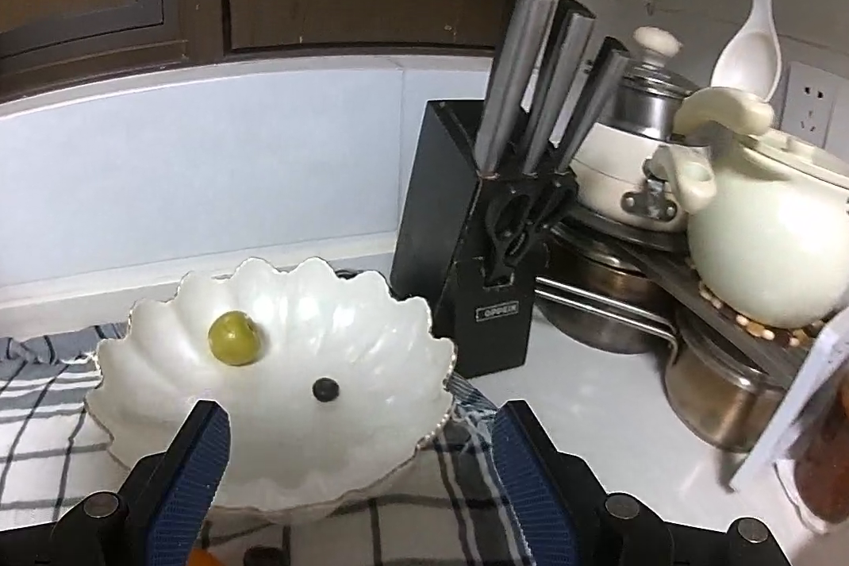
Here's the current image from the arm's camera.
To get the cream kettle over to the black knife block located at (465, 237), would it have to go right or left in the image?
Answer: left
Is the green fruit located at (235, 338) narrow enough for gripper fingers that max out at 7 centimetres? Return a boolean.
Answer: true
The cream kettle is the target. Does the green fruit located at (235, 338) need to go farther from the camera or closer to it to reach it? Answer with one word.
Answer: closer
Pretend the robot grabs the cream kettle and brings it to the white scalloped bowl located at (354, 301). Does the gripper carry it left or right in the frame?
Answer: left
